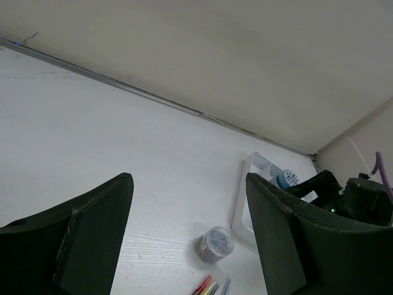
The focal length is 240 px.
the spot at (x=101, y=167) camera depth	47 cm
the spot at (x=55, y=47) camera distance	57 cm
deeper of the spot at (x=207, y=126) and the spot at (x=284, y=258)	the spot at (x=207, y=126)
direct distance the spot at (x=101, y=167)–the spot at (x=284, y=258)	45 cm
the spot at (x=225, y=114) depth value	79 cm
